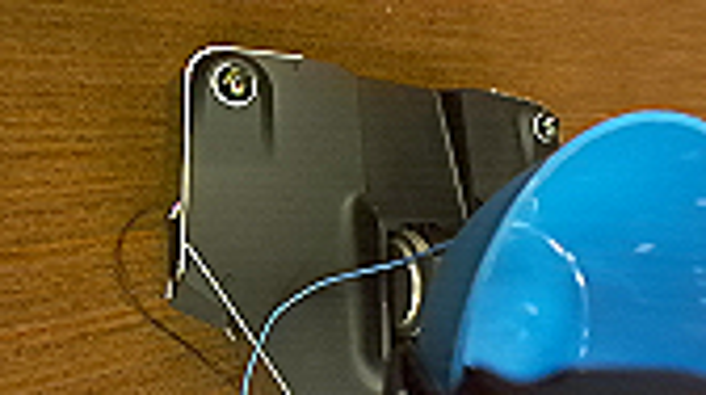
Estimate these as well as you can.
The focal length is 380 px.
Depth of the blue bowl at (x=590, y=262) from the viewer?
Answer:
18.2 centimetres
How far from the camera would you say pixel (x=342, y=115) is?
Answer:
51.7 centimetres
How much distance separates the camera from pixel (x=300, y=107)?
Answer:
49.5 centimetres
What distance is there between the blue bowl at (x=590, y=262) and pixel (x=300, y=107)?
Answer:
39.1 centimetres
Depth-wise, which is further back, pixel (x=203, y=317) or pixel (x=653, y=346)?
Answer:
pixel (x=203, y=317)
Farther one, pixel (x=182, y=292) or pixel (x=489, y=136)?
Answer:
pixel (x=489, y=136)
